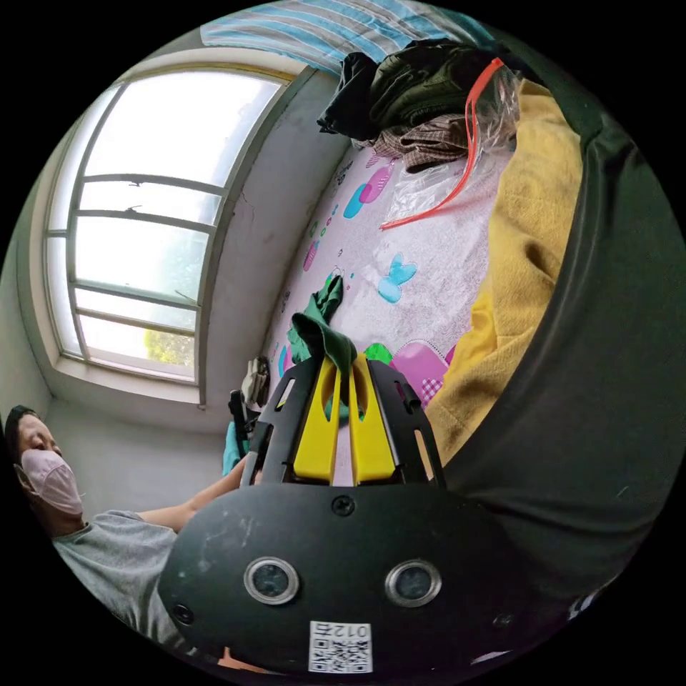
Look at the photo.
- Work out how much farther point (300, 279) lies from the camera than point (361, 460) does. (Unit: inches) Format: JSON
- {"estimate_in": 36.7}
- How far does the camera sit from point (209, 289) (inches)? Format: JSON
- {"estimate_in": 44.6}
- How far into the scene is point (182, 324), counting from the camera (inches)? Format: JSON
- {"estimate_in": 56.8}
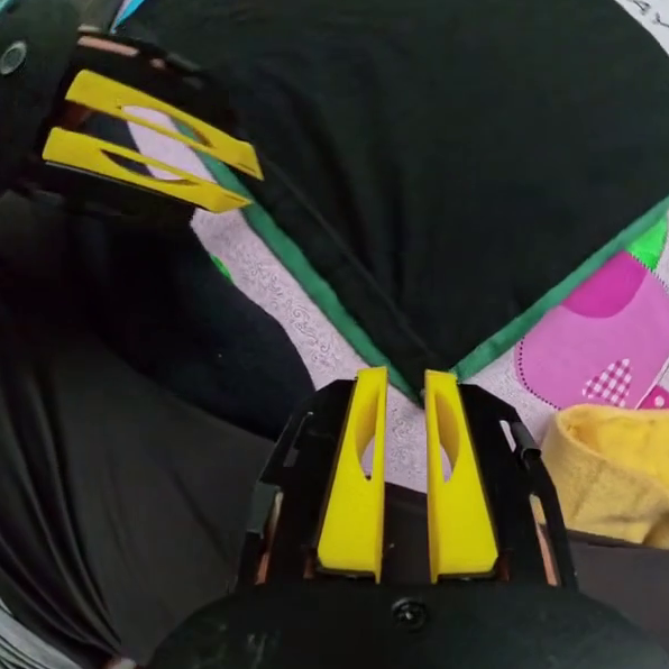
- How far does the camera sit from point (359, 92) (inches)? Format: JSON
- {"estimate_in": 8.3}
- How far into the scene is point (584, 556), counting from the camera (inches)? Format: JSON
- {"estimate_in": 5.7}
